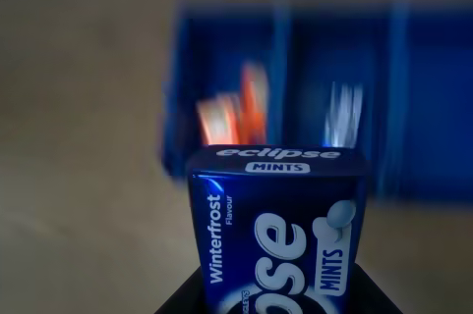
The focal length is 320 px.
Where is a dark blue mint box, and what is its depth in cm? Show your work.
Position in the image: (279, 196)
Edges: (197, 242), (357, 242)
Size in pixels = 357 - 197 = 160 px
True size ≈ 3.1 cm
Distance = focal length × true size / size in pixels = 320 × 3.1 / 160 = 6.2 cm
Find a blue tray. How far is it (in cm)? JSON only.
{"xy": [439, 64], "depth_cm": 32.4}
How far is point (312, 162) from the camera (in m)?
0.06
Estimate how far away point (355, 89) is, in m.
0.33
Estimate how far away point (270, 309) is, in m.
0.07
